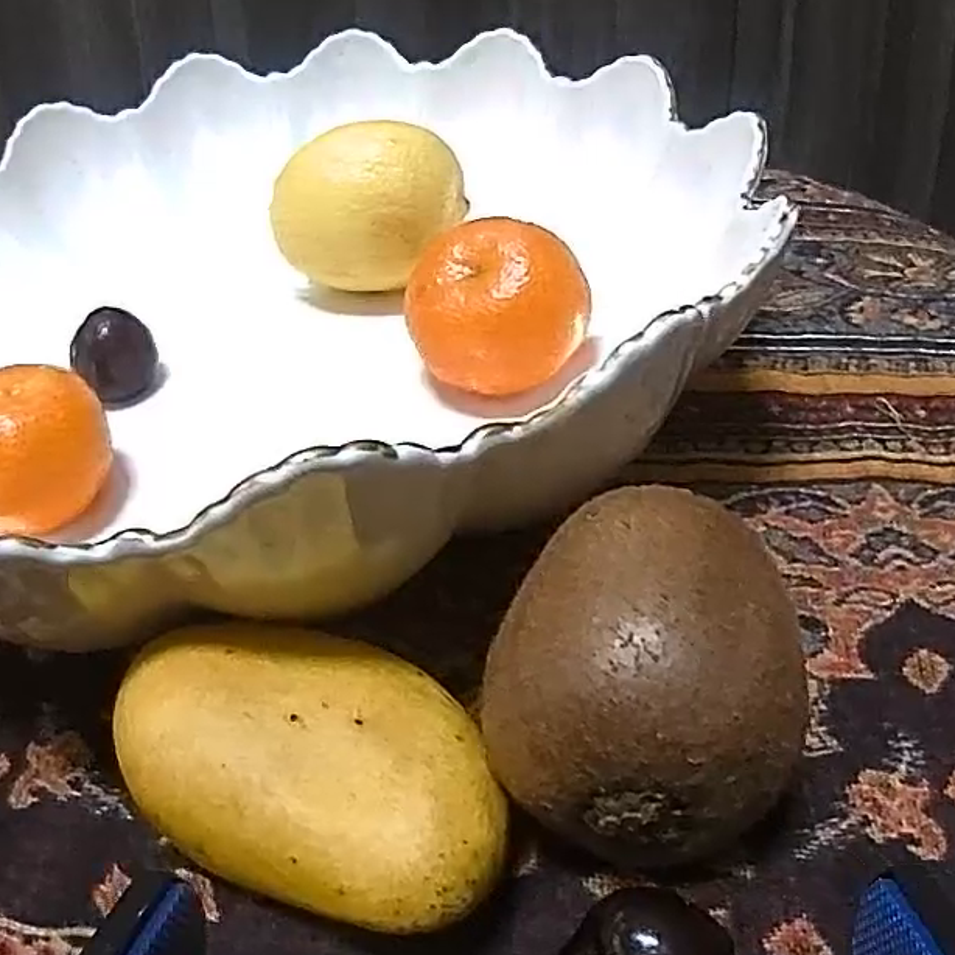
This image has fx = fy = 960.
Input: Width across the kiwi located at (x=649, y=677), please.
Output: Approximately 2.0 inches.
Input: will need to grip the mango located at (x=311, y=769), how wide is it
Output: Approximately 1.8 inches.
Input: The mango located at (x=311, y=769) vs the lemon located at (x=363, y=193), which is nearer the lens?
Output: The mango.
